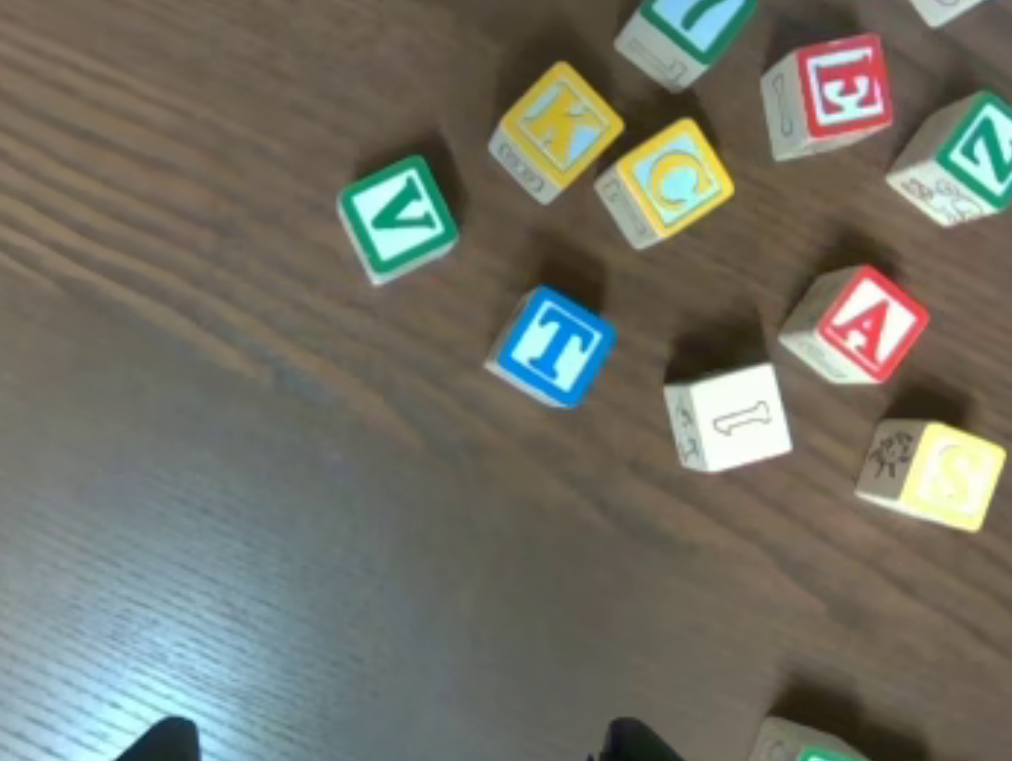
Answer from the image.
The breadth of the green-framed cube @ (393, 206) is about 33 mm.
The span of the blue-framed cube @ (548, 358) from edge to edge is 32 mm.
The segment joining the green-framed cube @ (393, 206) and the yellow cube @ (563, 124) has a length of 60 mm.
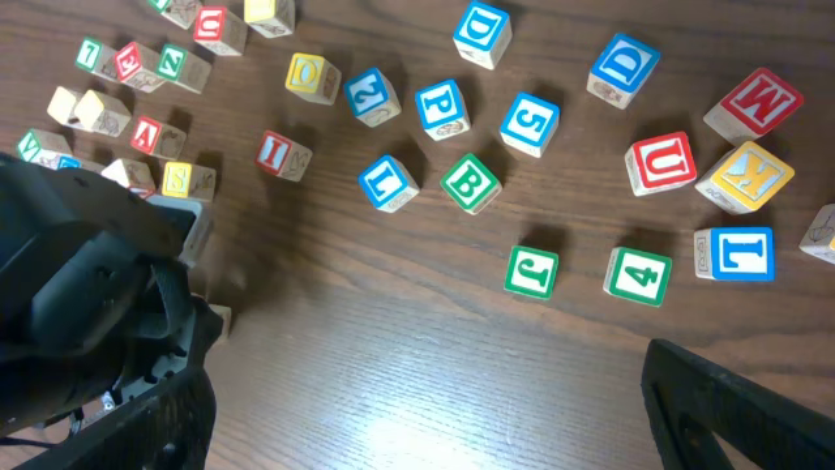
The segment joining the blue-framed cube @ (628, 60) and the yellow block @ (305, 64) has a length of 232 mm.
